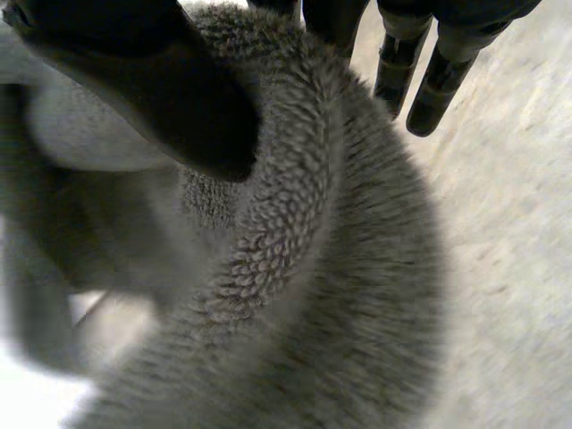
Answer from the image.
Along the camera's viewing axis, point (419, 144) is 28.0in out.
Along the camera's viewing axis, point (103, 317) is 33.5in out.
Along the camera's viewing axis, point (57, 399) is 24.5in out.
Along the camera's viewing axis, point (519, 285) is 20.6in out.
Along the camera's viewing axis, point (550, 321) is 19.2in out.
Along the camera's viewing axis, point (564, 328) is 18.8in out.
